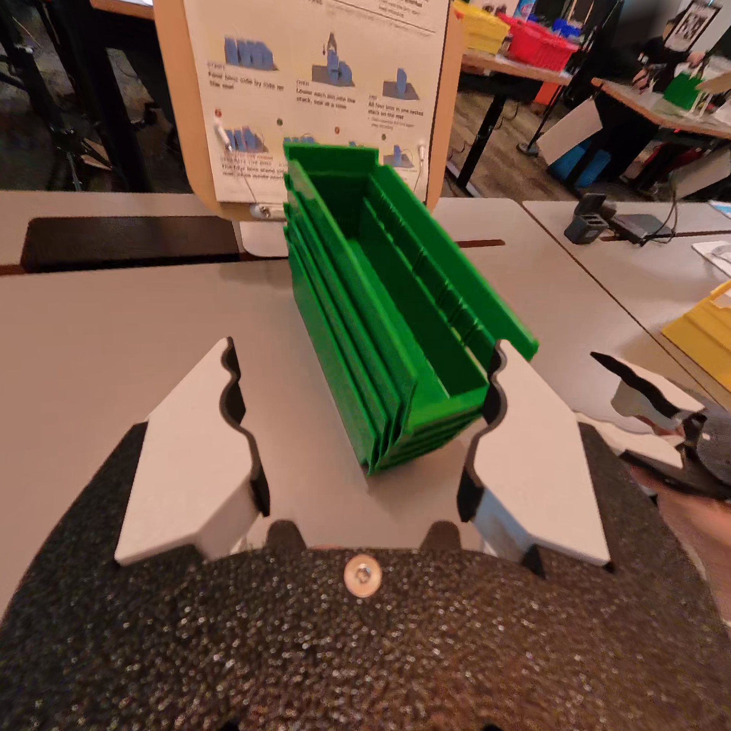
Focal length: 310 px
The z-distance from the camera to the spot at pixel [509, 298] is 22 inches.
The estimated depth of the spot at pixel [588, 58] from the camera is 103 inches.
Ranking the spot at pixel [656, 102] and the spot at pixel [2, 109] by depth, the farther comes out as the spot at pixel [656, 102].
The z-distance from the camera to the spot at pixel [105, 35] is 42 inches.
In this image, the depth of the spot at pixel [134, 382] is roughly 13 inches.
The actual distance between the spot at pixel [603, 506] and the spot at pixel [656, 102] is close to 155 inches.
